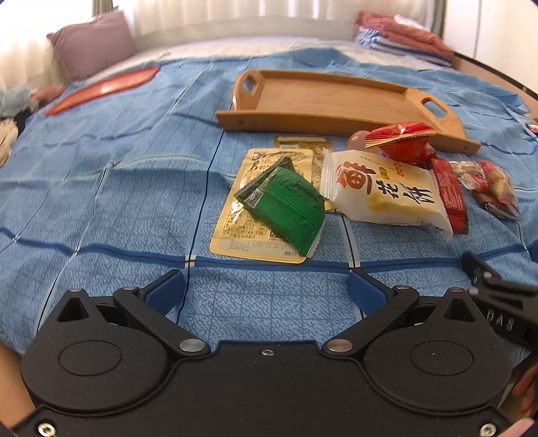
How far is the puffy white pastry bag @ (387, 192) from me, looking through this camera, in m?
0.161 metres
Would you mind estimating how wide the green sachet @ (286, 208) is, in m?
0.040 metres
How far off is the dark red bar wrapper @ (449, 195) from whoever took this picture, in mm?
184 millimetres
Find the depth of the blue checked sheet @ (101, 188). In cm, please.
19.6 centimetres
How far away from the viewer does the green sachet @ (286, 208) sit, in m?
0.165 metres
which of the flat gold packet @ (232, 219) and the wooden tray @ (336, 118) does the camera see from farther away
the wooden tray
